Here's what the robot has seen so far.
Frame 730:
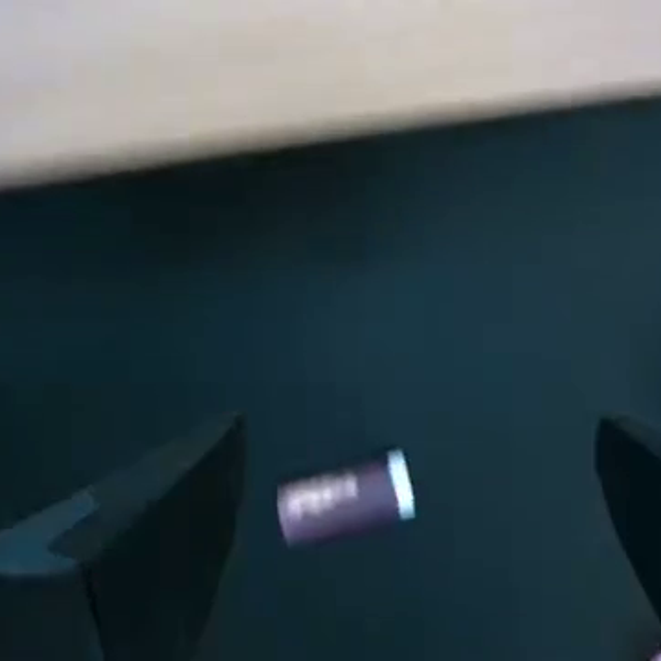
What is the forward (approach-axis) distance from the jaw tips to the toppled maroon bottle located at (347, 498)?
Along the tool axis, the toppled maroon bottle located at (347, 498) sits beyond the tool tip by 14.3 centimetres.

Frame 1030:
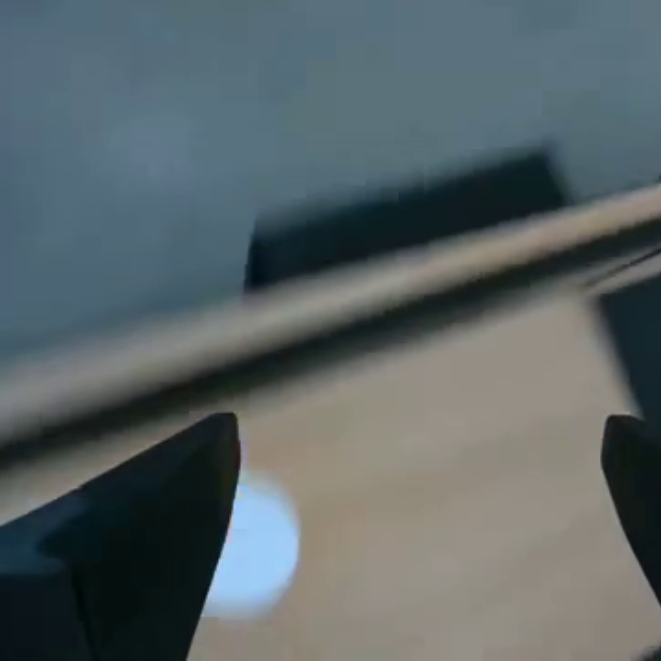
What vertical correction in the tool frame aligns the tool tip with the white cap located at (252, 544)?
Viewed through the wrist-mounted camera, the white cap located at (252, 544) is displaced vertically from the gripper's boresight by 8.9 centimetres down.

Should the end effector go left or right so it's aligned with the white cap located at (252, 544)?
For alignment with the white cap located at (252, 544), the direction of travel is left.

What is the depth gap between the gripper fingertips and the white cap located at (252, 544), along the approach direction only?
Projected onto the approach axis, the distance from the fingertips to the white cap located at (252, 544) comes to 8.0 centimetres.

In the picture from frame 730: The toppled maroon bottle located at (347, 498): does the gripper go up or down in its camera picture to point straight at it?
For the fingers to point right at the toppled maroon bottle located at (347, 498), the wrist-cam view says move down.

